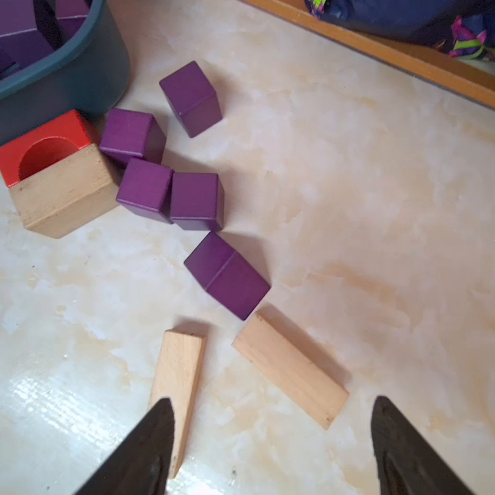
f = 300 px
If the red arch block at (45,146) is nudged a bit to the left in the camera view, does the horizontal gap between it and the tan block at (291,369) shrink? No.
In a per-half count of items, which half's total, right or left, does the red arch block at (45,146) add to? Left.
